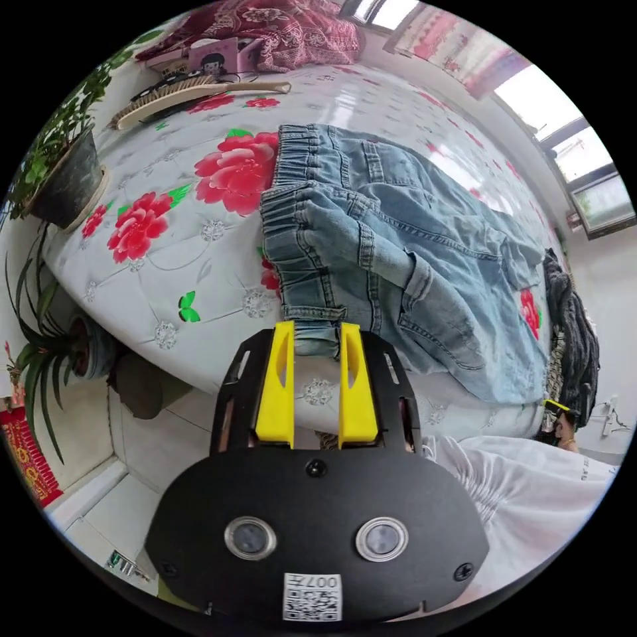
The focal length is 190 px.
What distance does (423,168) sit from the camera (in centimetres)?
27.2

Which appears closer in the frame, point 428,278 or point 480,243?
point 428,278

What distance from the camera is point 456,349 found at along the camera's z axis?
0.189 metres

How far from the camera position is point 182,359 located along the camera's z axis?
17.1cm

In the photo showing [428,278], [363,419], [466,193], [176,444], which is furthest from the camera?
[176,444]

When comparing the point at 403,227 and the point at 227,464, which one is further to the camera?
the point at 403,227

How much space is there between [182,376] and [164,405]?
0.646m

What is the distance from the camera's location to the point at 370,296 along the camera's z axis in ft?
0.632

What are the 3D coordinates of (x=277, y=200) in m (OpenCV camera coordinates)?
(-0.044, -0.123, 0.162)

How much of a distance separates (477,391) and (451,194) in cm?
40.5

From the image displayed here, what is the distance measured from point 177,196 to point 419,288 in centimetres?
34.0

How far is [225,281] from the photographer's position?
18.8 cm

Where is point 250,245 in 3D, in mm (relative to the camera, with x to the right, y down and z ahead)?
(-83, -91, 198)

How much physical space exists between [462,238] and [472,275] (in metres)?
0.057

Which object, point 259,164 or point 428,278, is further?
point 259,164

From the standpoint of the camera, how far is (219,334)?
0.180 meters

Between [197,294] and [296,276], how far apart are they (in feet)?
0.375

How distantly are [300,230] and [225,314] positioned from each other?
11.5cm

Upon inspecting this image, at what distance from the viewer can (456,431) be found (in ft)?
0.762

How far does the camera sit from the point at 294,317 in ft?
0.608

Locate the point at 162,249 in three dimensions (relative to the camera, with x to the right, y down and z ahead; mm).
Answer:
(-203, -93, 175)

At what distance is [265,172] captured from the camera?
0.689 ft

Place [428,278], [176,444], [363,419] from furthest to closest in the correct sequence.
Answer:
[176,444], [428,278], [363,419]
